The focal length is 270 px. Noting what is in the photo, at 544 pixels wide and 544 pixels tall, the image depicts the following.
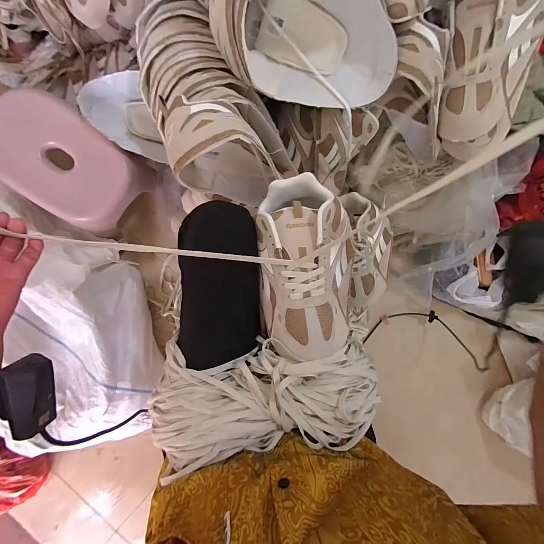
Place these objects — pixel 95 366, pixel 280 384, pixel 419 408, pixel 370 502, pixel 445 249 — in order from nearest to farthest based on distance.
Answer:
pixel 370 502, pixel 280 384, pixel 95 366, pixel 445 249, pixel 419 408

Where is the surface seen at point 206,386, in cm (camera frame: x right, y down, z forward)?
(-8.4, 14.6, 35.1)

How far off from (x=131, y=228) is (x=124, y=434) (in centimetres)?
51.9

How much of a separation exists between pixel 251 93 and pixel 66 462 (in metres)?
0.937

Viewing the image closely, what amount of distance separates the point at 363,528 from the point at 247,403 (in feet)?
0.526

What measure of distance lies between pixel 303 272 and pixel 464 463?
829 mm

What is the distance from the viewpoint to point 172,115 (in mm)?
374

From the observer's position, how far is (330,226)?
0.368m

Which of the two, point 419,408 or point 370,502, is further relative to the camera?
point 419,408

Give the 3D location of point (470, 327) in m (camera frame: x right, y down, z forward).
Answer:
(0.559, 0.156, 0.773)

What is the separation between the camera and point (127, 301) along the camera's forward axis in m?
0.660

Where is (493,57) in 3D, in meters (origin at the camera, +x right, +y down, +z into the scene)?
(0.356, -0.346, 0.441)

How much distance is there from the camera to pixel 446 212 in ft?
1.855

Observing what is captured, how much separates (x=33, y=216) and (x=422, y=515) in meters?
0.899

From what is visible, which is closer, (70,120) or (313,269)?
(313,269)

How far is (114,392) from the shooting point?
58.7cm

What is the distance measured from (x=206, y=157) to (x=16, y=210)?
0.512 m

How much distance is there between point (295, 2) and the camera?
40.8cm

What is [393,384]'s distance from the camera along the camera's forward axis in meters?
0.884

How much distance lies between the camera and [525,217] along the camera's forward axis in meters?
0.569

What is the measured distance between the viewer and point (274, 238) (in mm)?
357

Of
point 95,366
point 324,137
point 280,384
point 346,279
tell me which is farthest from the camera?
point 95,366

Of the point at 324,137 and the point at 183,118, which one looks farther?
the point at 324,137
